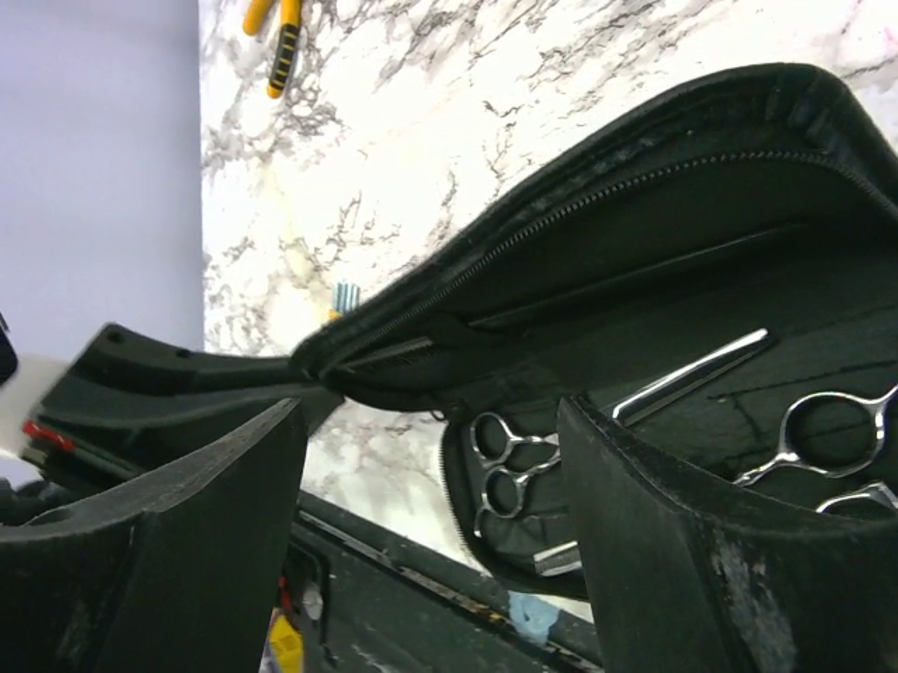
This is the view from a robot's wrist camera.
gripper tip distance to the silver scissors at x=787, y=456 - 114 mm.
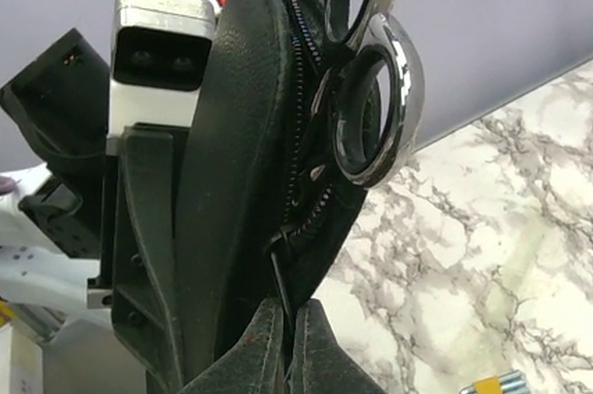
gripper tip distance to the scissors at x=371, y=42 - 72 mm.
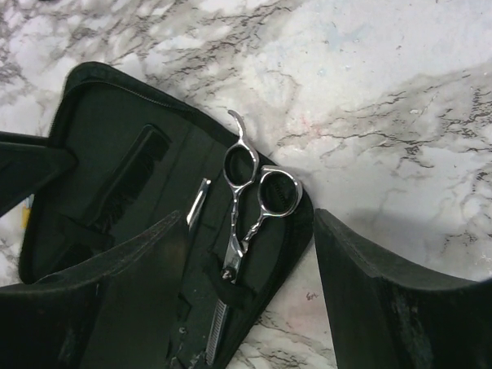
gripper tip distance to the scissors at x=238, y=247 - 52 mm.
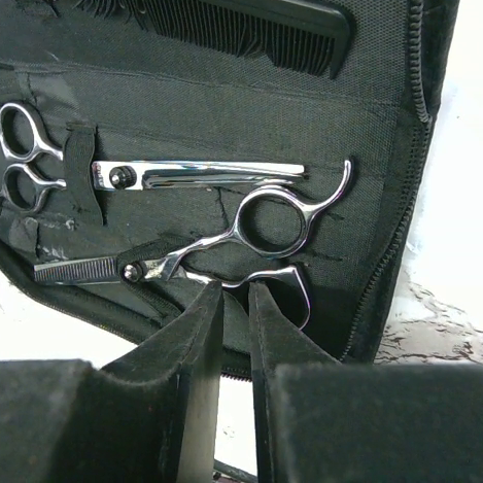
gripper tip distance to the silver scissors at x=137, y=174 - 57 mm.
